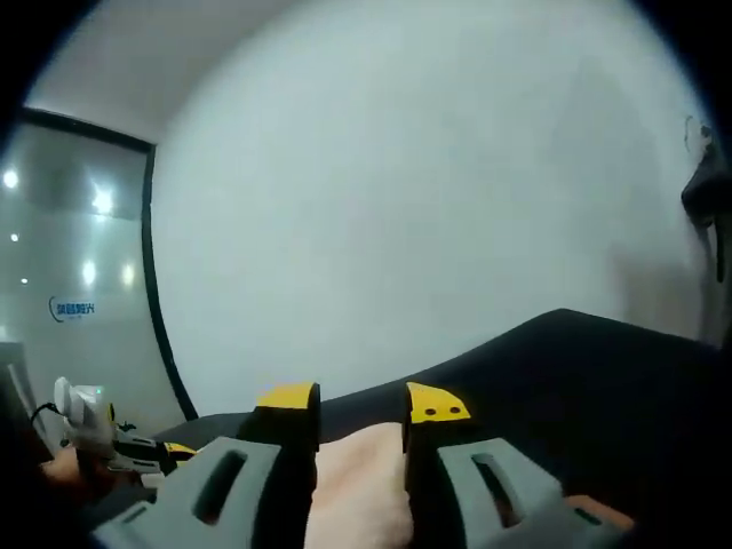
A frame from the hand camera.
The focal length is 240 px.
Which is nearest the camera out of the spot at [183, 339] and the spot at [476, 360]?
the spot at [476, 360]
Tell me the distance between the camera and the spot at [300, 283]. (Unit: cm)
about 53.6 cm
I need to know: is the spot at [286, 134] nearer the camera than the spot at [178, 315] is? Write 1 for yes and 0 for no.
1
